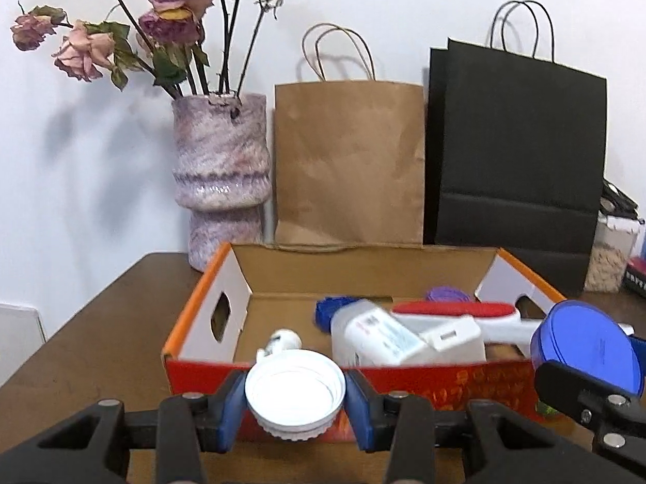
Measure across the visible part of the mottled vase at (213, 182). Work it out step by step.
Actual span ~ 12.4 cm
Edges: (176, 183), (270, 181)
Span in the image = sqrt((270 - 176)**2 + (183 - 181)**2) = 94 px
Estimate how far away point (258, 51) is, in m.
0.497
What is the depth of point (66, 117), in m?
0.560
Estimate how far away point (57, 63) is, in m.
0.316
